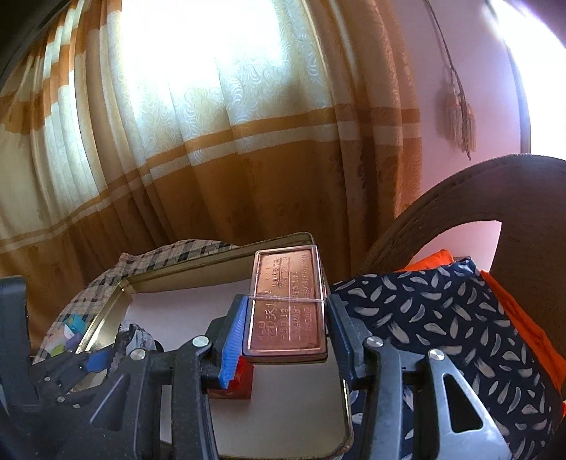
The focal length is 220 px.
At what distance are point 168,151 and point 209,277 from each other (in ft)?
1.459

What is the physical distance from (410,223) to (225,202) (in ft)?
1.387

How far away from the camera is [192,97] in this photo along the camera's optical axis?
0.395 m

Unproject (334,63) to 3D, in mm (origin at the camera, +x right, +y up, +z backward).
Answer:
(82, 301, -263)

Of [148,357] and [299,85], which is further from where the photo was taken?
[299,85]

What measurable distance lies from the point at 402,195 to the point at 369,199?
0.224 feet

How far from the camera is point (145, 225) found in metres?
0.661

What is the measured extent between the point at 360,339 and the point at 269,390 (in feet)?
0.331

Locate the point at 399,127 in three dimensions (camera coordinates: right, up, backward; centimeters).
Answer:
(18.9, 19.4, -28.8)

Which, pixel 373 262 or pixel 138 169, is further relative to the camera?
pixel 138 169

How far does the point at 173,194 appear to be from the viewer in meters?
0.551

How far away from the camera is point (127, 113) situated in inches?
17.02

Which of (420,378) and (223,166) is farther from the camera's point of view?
(223,166)

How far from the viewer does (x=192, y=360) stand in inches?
2.57

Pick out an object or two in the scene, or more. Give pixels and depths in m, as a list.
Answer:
- copper tin (286,304): 0.112 m

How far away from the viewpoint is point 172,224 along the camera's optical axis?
0.596 meters

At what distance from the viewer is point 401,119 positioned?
283 mm

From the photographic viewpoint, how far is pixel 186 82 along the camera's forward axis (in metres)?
0.369
